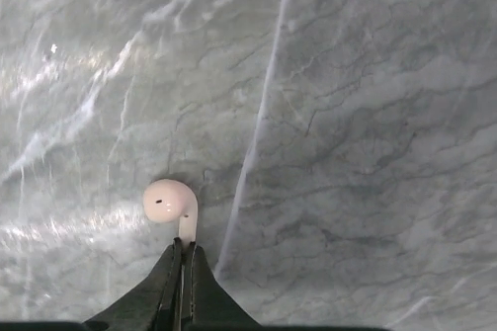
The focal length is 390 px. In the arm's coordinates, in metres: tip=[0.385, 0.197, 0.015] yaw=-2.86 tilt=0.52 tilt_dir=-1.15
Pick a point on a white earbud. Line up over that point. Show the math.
White earbud: pixel (170, 202)
Where the gripper would land: (185, 252)
Error right in the image: about -0.004 m
Error up in the image: about 0.022 m
Image right, in the arm's axes = (cos(yaw), sin(yaw)) = (cos(-2.86), sin(-2.86)) = (-0.961, -0.278)
Image up, in the arm's axes = (-sin(yaw), cos(yaw)) = (0.278, -0.961)
Move = error right * image right + error up * image up = -0.004 * (-0.961, -0.278) + 0.022 * (0.278, -0.961) = (0.010, -0.020) m
Target = tip + move = (0.385, 0.197) + (0.010, -0.020) = (0.395, 0.177) m
Distance to move = sqrt(0.010^2 + (-0.020)^2) = 0.022 m
Lined up before moving (within 0.02 m)? 0.022 >= 0.02, so no
